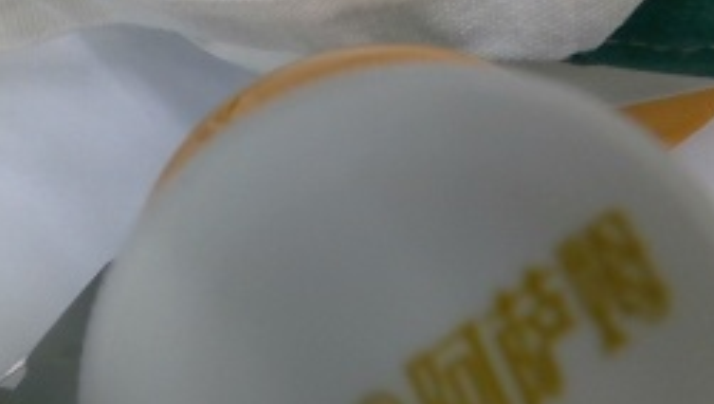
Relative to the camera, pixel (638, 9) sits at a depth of 4.0 inches.
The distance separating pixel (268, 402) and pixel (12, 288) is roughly 7.0 inches.
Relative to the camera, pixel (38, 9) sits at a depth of 5.4 inches.
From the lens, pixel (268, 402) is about 2.5 inches away.
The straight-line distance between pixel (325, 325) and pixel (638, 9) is 2.8 inches.
